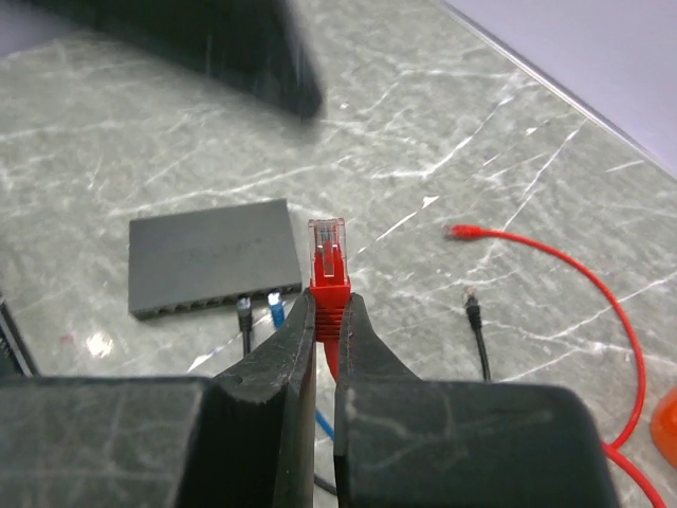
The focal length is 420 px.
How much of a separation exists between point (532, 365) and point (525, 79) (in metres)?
0.425

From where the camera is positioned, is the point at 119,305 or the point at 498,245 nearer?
the point at 119,305

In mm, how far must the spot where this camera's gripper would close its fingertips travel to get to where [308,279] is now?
282

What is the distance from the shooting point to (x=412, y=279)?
1.439ft

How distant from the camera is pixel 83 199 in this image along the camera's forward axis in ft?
1.483

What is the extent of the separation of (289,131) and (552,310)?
1.208ft

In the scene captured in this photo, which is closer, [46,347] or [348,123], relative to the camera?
[46,347]

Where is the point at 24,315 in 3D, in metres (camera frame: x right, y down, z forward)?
(-0.303, 0.060, 0.388)

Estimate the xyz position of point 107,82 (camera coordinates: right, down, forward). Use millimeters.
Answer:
(-311, -221, 536)

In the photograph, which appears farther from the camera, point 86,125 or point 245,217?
point 86,125

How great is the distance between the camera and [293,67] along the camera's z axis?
0.116 m

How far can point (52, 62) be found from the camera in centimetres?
54.5

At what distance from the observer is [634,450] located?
1.236ft

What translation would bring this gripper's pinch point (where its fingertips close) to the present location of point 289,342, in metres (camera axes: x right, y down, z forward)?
(-0.008, 0.003, -0.052)

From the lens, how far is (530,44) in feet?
2.043

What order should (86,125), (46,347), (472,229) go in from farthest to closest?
(86,125) → (472,229) → (46,347)

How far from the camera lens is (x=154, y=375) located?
14.68 inches

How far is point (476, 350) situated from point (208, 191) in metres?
0.334

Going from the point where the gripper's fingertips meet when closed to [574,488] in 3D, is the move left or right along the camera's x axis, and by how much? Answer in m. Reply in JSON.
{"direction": "right", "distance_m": 0.021}

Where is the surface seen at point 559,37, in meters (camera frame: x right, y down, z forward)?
(0.301, -0.303, 0.583)

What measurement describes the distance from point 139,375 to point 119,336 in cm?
4.4

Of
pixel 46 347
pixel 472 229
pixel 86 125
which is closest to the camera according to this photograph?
pixel 46 347

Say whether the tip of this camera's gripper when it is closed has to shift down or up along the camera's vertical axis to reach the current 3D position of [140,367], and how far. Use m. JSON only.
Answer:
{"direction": "down", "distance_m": 0.086}

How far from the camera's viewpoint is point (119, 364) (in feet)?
1.229

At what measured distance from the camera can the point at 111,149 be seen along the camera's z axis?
0.487 m

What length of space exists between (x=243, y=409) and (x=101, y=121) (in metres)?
0.573

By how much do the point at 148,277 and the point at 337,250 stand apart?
1.039 feet
